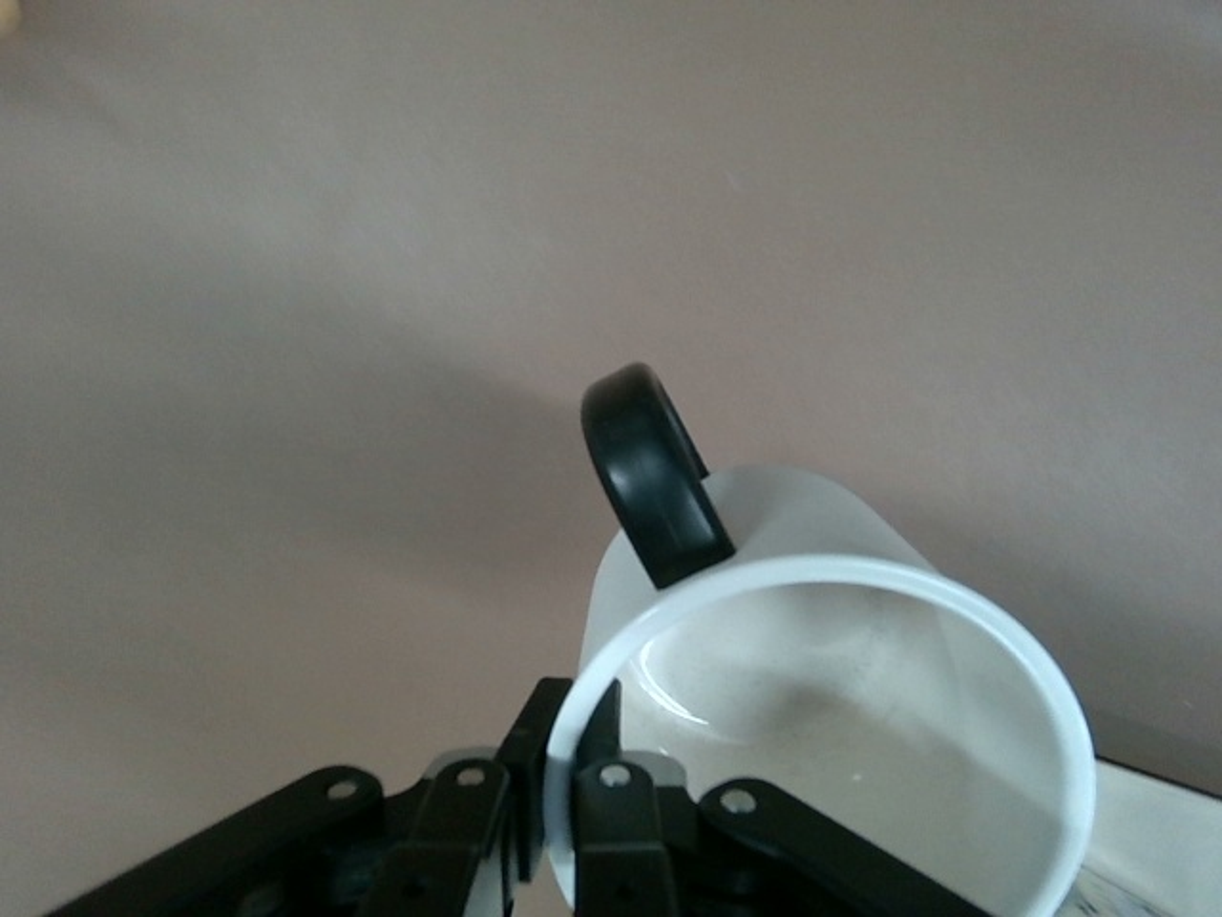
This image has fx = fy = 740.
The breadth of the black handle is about 1.7 cm.
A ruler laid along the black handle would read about 3.6 cm.
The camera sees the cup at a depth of 19.5 cm.
